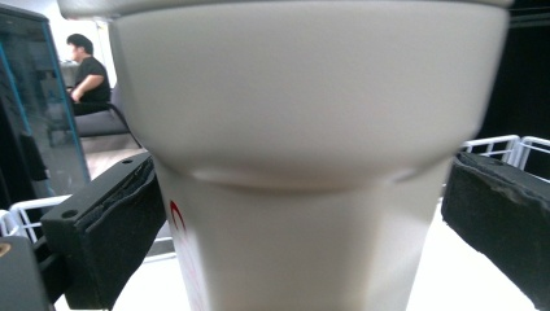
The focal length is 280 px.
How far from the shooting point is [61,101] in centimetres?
141.0

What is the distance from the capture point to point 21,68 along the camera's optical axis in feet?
3.590

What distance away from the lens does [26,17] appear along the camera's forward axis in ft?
3.862

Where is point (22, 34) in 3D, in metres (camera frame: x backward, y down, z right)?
(-1.130, -0.491, -1.019)

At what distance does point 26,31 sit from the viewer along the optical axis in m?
1.163

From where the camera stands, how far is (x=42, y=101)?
121.5cm

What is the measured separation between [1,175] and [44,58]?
2.034 feet

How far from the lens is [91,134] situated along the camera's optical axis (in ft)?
9.514

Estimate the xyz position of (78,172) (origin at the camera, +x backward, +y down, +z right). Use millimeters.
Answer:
(-1549, 96, -1090)

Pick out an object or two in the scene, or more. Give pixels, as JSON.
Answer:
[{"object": "cup", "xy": [305, 161]}]

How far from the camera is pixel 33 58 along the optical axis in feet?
3.884

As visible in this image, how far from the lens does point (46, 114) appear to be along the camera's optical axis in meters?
1.237

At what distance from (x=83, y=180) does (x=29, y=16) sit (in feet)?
2.794
